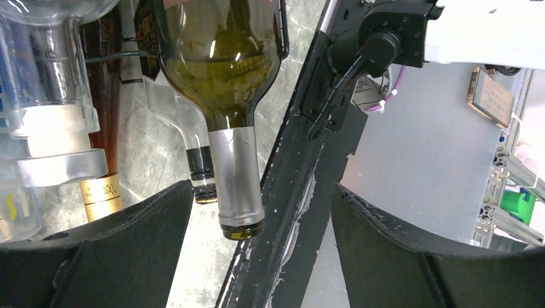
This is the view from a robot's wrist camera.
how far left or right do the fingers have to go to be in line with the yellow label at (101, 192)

5.3 in to the left

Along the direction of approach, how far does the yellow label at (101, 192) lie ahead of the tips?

1.5 in

